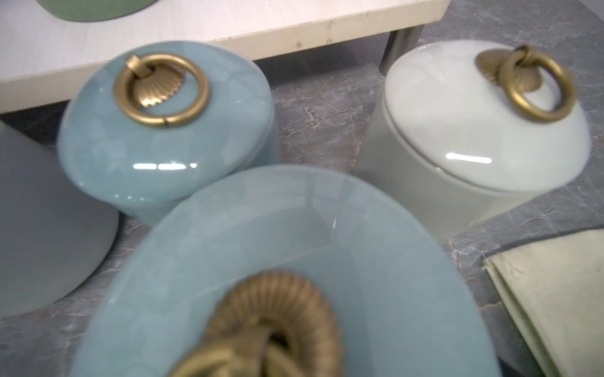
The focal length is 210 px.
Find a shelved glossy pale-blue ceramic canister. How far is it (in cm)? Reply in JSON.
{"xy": [168, 121], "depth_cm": 6.1}
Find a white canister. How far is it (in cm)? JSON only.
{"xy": [468, 145], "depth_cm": 6.8}
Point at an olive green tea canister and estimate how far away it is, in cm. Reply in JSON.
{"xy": [85, 11], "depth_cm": 12.1}
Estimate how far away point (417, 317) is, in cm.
4.4
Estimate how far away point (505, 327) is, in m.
0.12
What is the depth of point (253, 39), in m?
0.13
